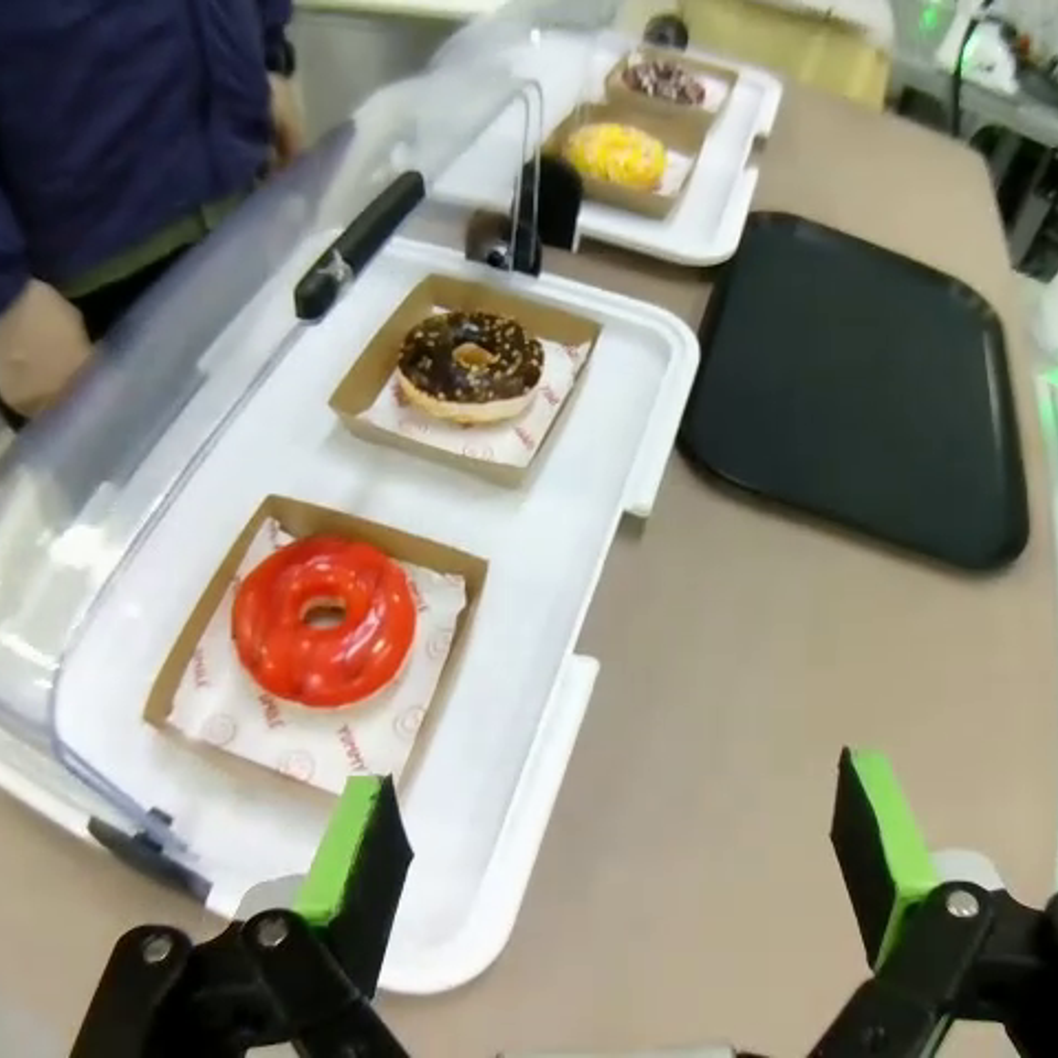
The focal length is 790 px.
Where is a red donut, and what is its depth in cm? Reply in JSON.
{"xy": [300, 662], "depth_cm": 35.6}
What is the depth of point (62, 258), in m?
0.517
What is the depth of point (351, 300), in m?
0.544
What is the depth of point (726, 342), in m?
0.574
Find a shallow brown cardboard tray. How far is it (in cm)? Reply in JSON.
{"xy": [545, 320], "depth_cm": 52.7}
